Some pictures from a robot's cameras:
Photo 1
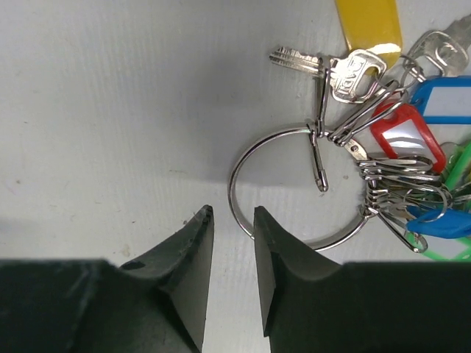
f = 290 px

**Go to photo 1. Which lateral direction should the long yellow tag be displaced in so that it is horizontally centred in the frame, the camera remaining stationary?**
Left

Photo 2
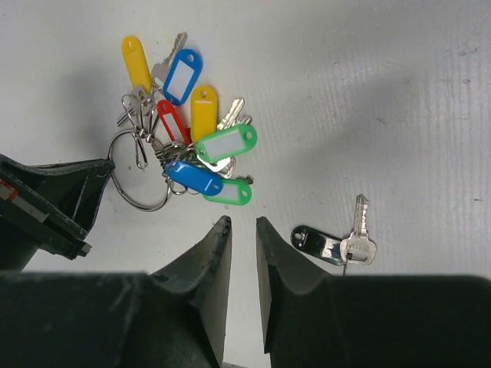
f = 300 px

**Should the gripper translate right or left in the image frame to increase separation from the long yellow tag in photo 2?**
Right

